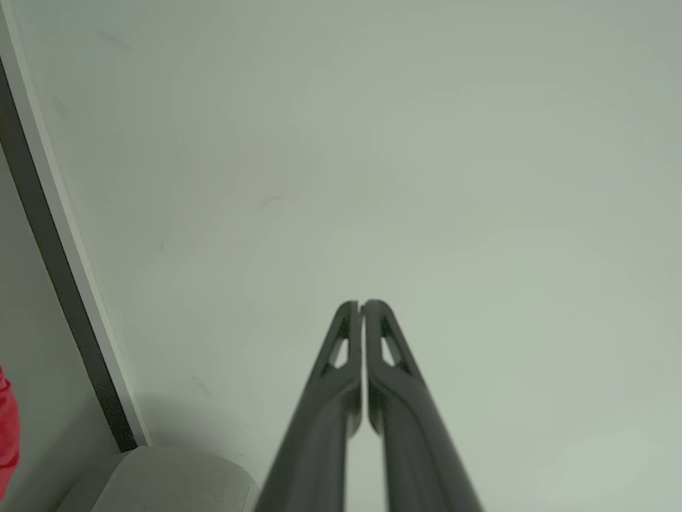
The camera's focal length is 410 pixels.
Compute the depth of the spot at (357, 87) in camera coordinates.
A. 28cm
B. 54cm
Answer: B
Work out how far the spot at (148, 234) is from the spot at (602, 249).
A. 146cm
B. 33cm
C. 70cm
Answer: C
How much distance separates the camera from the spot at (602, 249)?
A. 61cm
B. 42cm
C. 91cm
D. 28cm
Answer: A
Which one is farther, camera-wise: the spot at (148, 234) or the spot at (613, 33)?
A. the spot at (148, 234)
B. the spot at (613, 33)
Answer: A
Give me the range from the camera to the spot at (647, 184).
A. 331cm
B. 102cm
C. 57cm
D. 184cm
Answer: C
